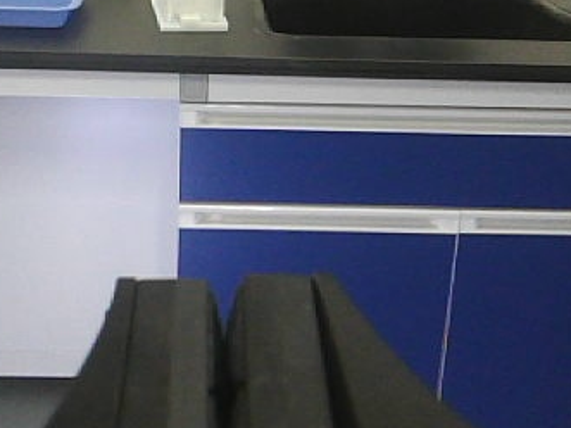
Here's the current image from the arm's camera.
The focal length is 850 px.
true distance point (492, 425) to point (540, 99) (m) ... 0.51
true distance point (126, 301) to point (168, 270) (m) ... 1.52
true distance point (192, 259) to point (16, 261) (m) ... 0.52
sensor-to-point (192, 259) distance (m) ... 1.22
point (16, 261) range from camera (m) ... 1.59
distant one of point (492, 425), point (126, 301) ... point (492, 425)
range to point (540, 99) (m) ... 1.15
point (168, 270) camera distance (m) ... 1.61
